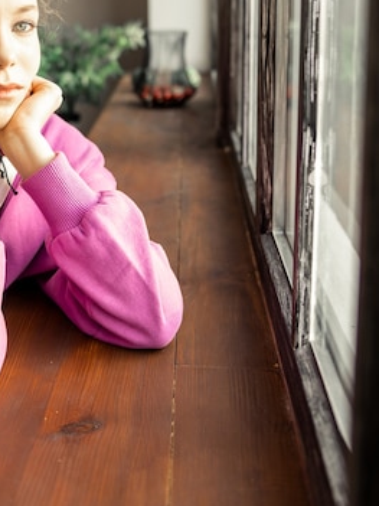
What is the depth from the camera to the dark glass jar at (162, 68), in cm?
297.5
